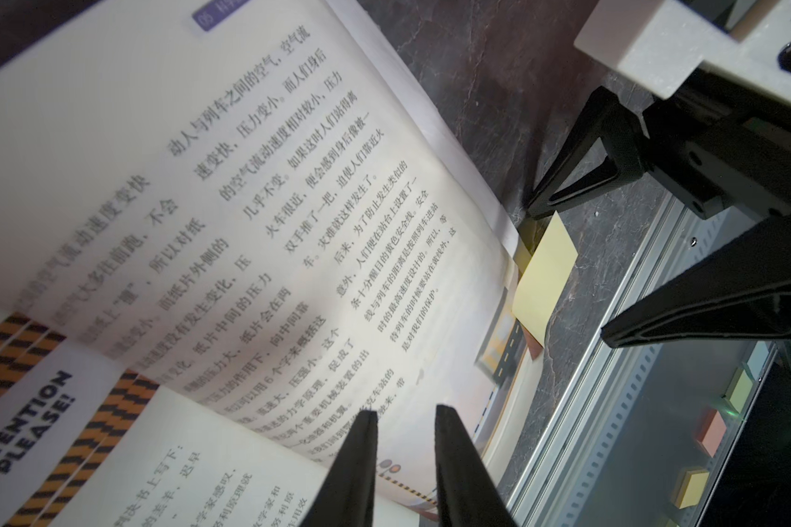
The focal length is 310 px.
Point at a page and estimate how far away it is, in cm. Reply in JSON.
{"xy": [205, 186], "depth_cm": 9.6}
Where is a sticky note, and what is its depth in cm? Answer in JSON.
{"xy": [543, 272], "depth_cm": 21.8}
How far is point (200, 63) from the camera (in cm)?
9.4
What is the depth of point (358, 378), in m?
0.13
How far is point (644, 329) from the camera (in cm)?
14.3
